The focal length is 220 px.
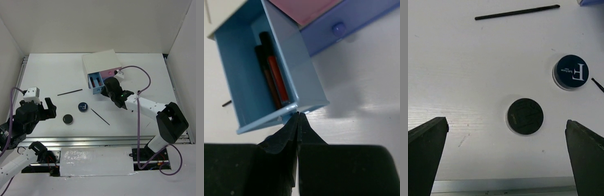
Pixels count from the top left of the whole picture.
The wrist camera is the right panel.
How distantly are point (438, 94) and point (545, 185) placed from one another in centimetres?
24.4

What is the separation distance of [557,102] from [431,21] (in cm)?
27.4

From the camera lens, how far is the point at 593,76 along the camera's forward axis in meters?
0.43

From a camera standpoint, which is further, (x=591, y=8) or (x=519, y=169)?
(x=591, y=8)

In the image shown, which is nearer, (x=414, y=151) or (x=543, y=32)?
(x=414, y=151)

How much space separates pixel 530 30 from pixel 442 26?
0.17m

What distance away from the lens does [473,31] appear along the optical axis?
16.38 inches

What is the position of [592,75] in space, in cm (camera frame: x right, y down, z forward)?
(17.2, -4.4, 43.4)

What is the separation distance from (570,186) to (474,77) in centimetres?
26.1

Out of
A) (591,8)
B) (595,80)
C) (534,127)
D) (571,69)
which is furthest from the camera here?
(591,8)

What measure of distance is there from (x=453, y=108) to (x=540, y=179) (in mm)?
194

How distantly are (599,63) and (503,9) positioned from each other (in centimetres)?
22.0

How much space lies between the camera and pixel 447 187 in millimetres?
361

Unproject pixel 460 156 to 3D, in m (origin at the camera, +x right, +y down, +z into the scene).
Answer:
(-0.076, 0.097, 0.370)

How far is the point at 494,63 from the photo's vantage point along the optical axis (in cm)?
41.0

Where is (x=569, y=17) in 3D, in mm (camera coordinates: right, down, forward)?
(133, -166, 453)

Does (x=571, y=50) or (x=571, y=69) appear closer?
(x=571, y=69)

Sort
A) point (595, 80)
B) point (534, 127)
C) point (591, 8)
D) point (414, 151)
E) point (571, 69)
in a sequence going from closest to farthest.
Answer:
point (414, 151) → point (534, 127) → point (571, 69) → point (595, 80) → point (591, 8)

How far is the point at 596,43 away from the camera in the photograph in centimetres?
45.0

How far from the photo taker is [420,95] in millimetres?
379

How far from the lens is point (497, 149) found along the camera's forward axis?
38.1 centimetres

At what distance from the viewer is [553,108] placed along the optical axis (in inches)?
16.08

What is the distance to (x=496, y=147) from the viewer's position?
381mm
